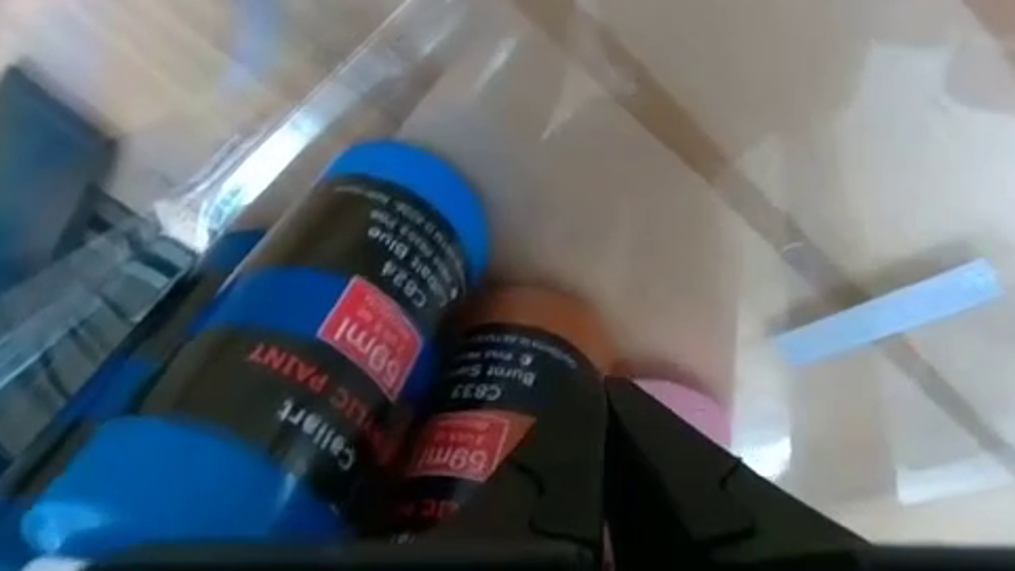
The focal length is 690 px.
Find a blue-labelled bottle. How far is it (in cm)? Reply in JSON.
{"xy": [249, 454], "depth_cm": 7.7}
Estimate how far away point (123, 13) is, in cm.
11.5
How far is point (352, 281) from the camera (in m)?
0.095
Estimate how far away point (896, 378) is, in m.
0.133
